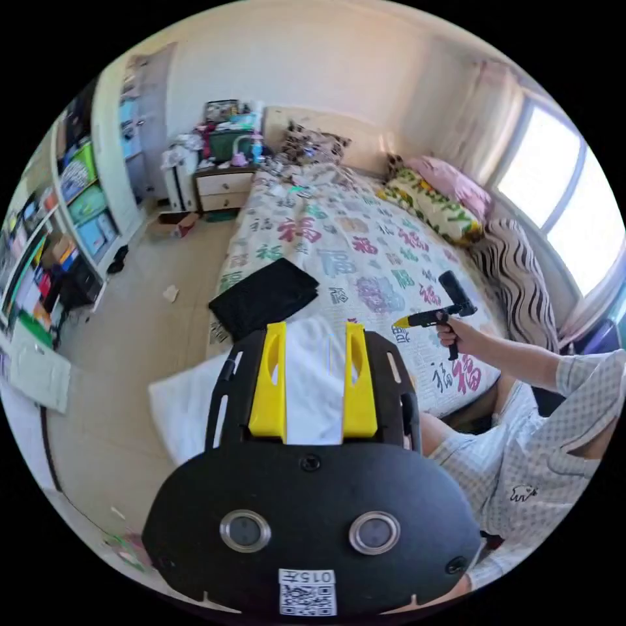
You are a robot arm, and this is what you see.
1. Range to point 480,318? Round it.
70 centimetres
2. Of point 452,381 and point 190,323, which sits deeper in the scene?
point 190,323
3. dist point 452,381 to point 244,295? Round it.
73 centimetres
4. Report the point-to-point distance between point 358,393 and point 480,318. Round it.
102 centimetres
